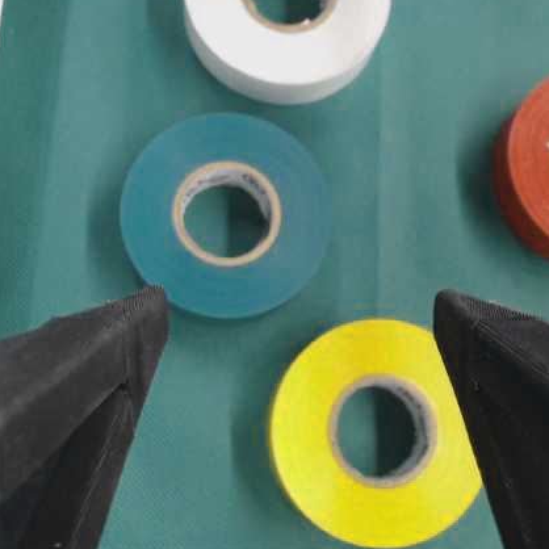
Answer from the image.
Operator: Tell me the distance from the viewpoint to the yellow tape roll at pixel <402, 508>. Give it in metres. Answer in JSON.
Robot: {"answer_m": 0.270}
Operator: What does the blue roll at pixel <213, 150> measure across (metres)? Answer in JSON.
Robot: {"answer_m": 0.071}
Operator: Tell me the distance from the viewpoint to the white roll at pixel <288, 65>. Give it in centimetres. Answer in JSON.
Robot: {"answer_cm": 29.7}
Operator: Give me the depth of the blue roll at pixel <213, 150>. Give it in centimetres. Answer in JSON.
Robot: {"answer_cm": 28.9}
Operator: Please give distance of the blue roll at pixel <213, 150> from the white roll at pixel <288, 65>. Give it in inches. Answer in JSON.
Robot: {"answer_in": 1.6}
